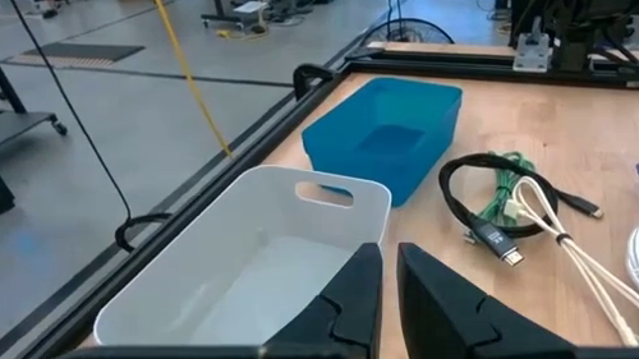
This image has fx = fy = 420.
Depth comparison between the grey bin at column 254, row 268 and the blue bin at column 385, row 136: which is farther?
the blue bin
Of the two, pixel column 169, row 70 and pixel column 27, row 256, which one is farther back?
pixel column 169, row 70
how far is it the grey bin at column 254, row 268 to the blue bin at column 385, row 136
roughly 266 mm
